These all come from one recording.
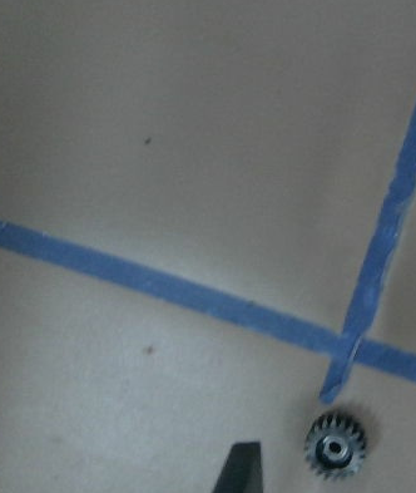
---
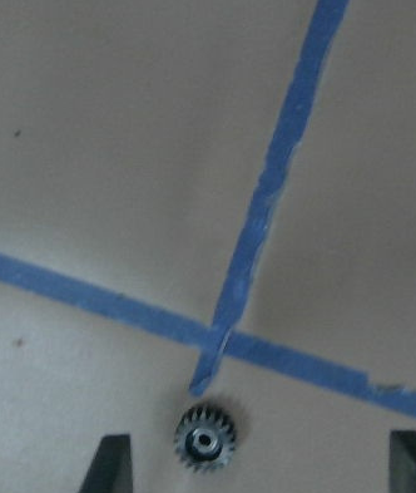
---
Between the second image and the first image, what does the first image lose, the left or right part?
Right
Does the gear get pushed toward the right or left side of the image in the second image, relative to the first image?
Left
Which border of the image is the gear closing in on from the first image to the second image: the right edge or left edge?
Left edge
